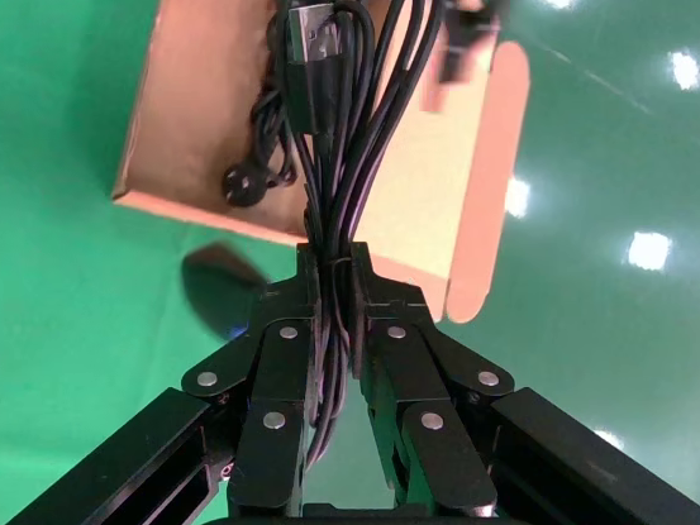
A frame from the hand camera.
camera depth of the spot at (258, 272):
0.46 m
range offset the spot at (389, 187) behind the spot at (9, 494):
0.17 m
the spot at (571, 86) ↔ the spot at (585, 52) distance:
0.05 m
Euclidean distance the spot at (433, 276) to the spot at (9, 494):
0.41 m
